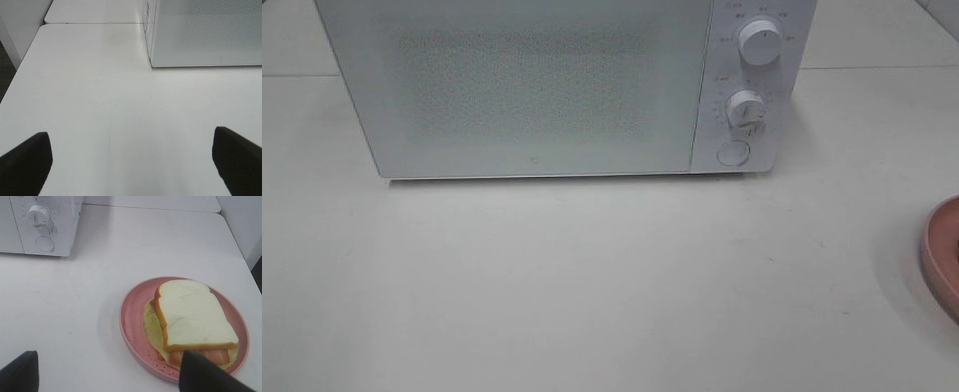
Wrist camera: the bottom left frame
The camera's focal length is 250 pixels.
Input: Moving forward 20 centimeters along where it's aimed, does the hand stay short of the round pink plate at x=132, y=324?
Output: yes
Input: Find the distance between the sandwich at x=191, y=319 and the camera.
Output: approximately 38.5 centimeters
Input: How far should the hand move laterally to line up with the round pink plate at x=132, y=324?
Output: right by 4.4 centimeters
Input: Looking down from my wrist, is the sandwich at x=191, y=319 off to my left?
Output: no
